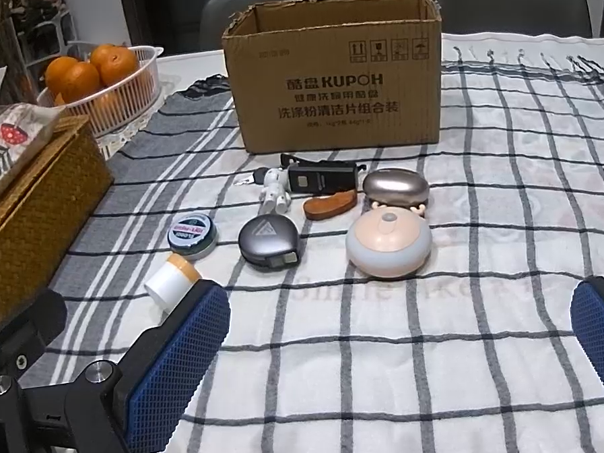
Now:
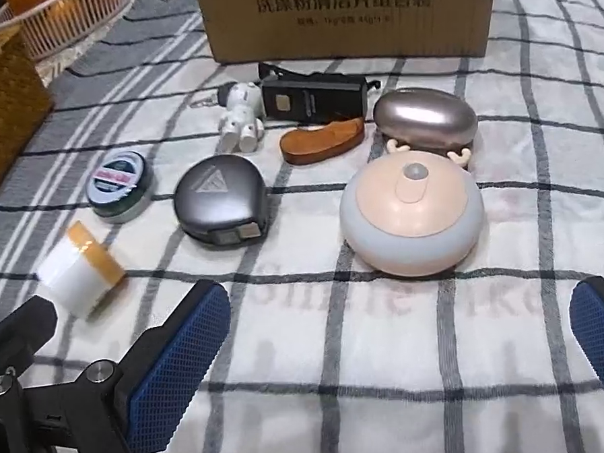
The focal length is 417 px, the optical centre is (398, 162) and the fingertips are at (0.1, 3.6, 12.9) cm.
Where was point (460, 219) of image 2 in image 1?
[416, 240]
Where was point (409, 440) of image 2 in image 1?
[392, 366]
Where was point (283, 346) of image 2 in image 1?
[315, 321]
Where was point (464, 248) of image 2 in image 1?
[420, 258]
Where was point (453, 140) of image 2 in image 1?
[414, 200]
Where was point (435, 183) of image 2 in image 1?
[401, 223]
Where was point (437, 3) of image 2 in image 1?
[402, 109]
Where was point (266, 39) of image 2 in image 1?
[286, 136]
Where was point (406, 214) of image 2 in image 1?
[384, 241]
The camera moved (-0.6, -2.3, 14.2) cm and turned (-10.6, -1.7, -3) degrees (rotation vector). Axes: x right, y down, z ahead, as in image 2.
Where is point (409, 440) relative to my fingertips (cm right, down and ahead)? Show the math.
In image 1: (392, 366)
Lens distortion: too large to triangulate
Depth ~ 14.0 cm
Right of the camera ~ 0.5 cm
Down from the camera ~ 11.1 cm
Offset = (right, down, depth) - fingertips = (0.5, 11.1, 14.0) - (0.1, 3.6, 12.9) = (0.4, 7.5, 1.1) cm
Between the fingers? no
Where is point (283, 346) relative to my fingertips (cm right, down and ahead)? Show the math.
In image 1: (315, 321)
Lens distortion: large, but it has little effect on this depth
Corrected for the turn = (315, 321) rotated by (10.6, 1.7, 3) degrees = (326, 233)
Shift in y = 233 - 346 = -113 px
Pixels from centre = 233 - 162 = 71 px
Depth = (focal length * move down - pixels from centre * move ahead) / shift = (417 * (-2.3) - 71 * 14.2) / (-113) = (-959.1 - 1008.2) / (-113) = -1967.3 / (-113) = 17.4 cm
Right of the camera ~ -5.3 cm
Down from the camera ~ 8.5 cm
Offset = (right, down, depth) - fingertips = (-5.3, 8.5, 17.4) - (0.1, 3.6, 12.9) = (-5.4, 4.9, 4.5) cm
Between the fingers? no
